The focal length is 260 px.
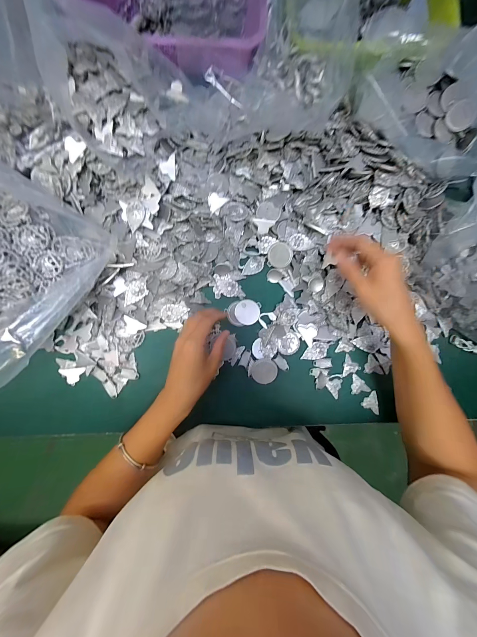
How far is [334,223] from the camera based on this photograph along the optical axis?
0.413 metres

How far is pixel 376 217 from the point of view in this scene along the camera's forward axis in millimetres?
410

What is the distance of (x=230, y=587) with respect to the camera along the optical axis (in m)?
0.160

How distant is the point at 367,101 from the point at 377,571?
54.2cm

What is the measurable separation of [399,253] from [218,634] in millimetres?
463

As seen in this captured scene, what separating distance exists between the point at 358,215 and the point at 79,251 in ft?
1.404

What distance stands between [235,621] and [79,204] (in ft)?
1.593

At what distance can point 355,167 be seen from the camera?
1.258 feet

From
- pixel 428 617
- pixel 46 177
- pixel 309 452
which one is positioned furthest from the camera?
pixel 46 177

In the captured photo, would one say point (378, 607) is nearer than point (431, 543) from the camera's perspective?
Yes

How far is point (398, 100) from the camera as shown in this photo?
383 millimetres

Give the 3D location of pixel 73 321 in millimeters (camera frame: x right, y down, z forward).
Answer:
(-261, 5, 405)

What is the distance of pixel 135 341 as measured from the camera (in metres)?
0.410

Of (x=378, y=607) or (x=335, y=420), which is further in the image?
(x=335, y=420)

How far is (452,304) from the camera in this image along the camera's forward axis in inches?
15.77

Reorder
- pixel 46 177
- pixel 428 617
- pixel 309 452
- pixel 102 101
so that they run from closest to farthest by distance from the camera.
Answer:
pixel 428 617
pixel 309 452
pixel 102 101
pixel 46 177

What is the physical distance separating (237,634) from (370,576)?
9.3 cm

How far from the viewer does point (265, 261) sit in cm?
42.6

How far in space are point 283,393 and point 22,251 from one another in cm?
41.4

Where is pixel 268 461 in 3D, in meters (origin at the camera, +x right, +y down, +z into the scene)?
(0.028, 0.133, 0.239)

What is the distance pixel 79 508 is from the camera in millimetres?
311

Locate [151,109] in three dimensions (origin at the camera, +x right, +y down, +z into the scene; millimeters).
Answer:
(-128, -308, 378)
